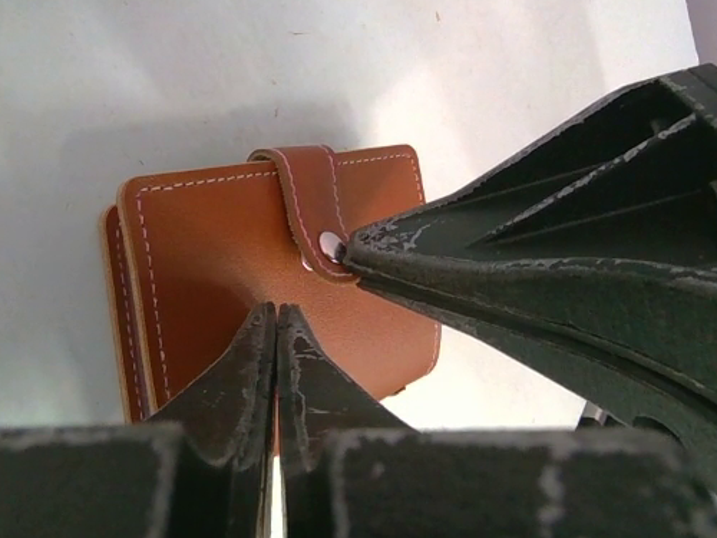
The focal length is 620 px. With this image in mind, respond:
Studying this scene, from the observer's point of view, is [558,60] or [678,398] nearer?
[678,398]

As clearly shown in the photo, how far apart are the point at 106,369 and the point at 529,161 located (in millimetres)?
110

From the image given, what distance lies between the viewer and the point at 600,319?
0.349 feet

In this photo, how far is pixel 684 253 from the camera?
0.113 metres

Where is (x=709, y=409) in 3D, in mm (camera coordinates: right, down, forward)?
(51, 21, 99)

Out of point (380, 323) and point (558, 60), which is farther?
point (558, 60)

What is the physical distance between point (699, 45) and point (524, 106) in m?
0.362

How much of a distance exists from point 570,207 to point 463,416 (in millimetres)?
147

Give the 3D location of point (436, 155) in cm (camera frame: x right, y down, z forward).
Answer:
(2.9, -4.3, 23.8)

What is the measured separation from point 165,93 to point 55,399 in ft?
0.254

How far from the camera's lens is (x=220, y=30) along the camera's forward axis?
16.0cm

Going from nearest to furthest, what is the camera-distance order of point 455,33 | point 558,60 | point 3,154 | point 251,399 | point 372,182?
point 251,399 < point 3,154 < point 372,182 < point 455,33 < point 558,60

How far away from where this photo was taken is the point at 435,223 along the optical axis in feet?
0.489

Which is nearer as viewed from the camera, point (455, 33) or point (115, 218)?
point (115, 218)

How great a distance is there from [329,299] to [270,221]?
0.095ft

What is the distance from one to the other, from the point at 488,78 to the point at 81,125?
183 millimetres

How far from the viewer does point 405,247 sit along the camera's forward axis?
14.4 centimetres

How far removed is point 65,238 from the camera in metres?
0.130

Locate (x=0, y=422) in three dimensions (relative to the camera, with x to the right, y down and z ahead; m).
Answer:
(-0.075, 0.032, 0.122)

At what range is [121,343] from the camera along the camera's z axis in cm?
13.8

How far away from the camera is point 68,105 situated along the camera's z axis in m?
0.130

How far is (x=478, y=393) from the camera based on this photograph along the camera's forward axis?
0.266 metres

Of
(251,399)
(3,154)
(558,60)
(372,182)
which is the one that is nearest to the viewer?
(251,399)
